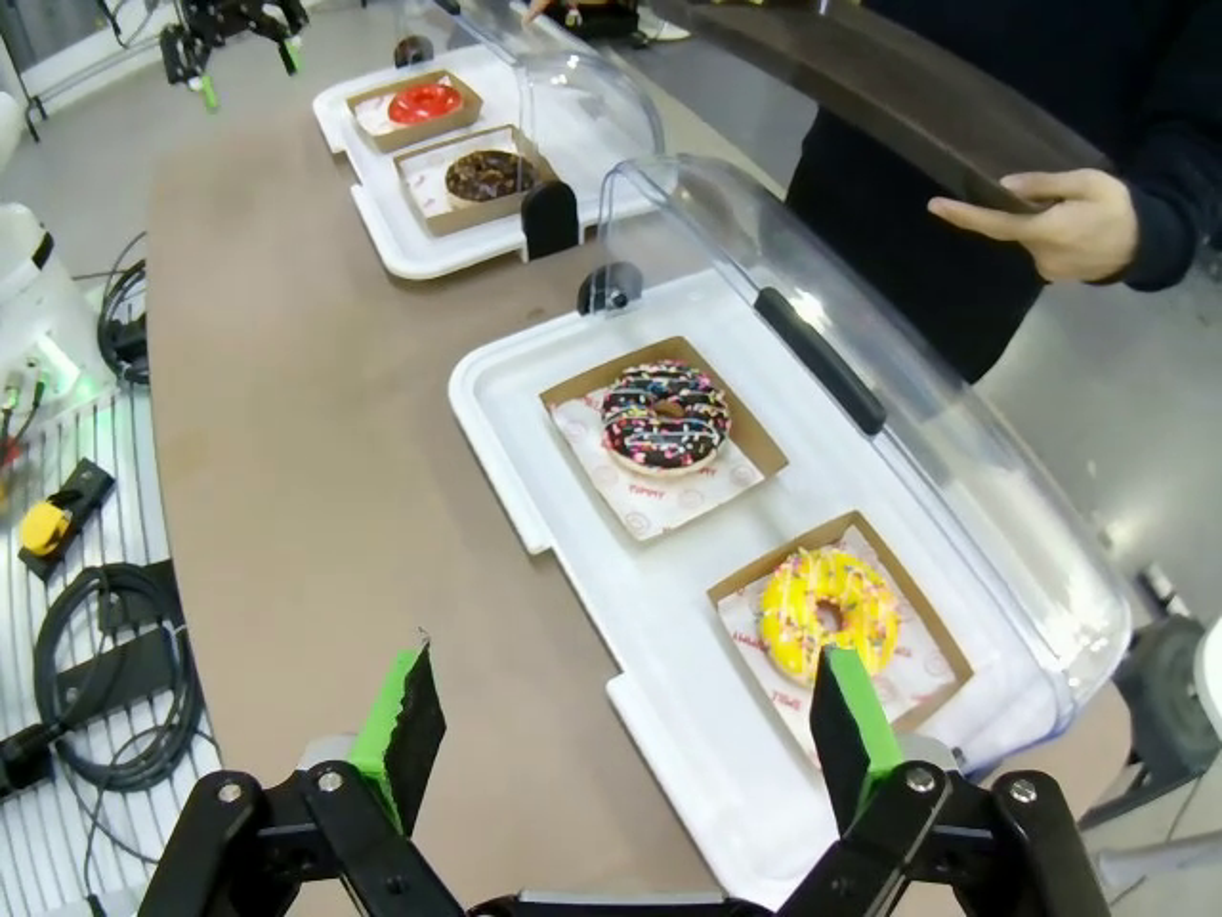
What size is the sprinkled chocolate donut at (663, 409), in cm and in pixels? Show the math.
Physical size ≈ 9.0 cm
Edge pixels: (602, 418), (728, 418)
Size in pixels = 728 - 602 = 126 px
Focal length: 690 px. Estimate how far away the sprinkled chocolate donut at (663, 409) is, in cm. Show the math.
Depth = focal length · physical size / size in pixels = 690 · 9.0 / 126 = 49.3 cm
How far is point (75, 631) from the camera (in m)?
0.55
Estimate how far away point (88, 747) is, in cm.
49.2
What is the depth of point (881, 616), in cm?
41.7
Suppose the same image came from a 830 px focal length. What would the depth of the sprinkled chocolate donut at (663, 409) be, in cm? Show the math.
Depth = focal length · physical size / size in pixels = 830 · 9.0 / 126 = 59.3 cm
